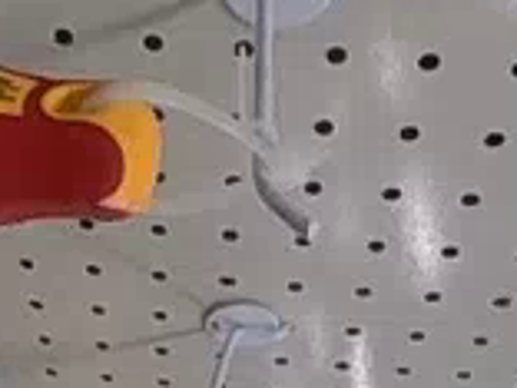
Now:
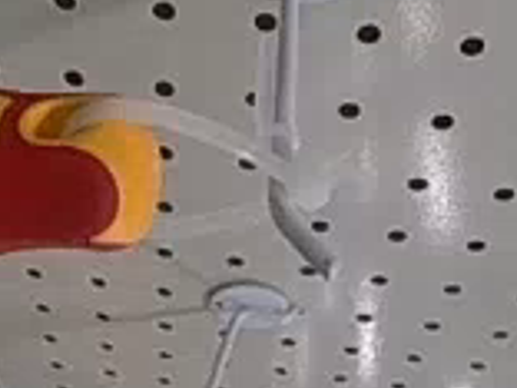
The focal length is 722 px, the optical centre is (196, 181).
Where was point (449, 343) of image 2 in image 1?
[434, 353]
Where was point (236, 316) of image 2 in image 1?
[231, 336]
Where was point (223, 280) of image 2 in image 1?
[216, 300]
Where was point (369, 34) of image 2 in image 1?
[337, 55]
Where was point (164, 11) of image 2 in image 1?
[152, 43]
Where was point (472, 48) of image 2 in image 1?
[428, 63]
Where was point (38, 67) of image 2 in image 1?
hidden
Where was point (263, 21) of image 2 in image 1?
[242, 48]
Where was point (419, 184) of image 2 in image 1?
[392, 193]
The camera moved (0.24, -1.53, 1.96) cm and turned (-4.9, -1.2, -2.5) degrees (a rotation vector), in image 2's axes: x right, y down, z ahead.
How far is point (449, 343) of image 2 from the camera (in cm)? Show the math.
Same point in image 1: (434, 353)
Lens distortion: small
Corrected for the turn = (434, 353) rotated by (4.9, 1.2, 2.5) degrees = (440, 300)
Shift in y = 300 - 343 = -43 px
Pixels from centre = 300 - 181 = 119 px
Depth = (focal length × move down - pixels from centre × move ahead) / shift = (722 × (-1.53) - 119 × 1.96) / (-43) = (-1104.66 - 233.24) / (-43) = -1337.9 / (-43) = 31.1 cm
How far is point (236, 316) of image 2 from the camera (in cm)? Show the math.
Same point in image 1: (231, 336)
Lens distortion: small
Corrected for the turn = (231, 336) rotated by (4.9, 1.2, 2.5) degrees = (240, 274)
Shift in y = 274 - 316 = -42 px
Pixels from centre = 274 - 181 = 93 px
Depth = (focal length × move down - pixels from centre × move ahead) / shift = (722 × (-1.53) - 93 × 1.96) / (-42) = (-1104.66 - 182.28) / (-42) = -1286.94 / (-42) = 30.6 cm
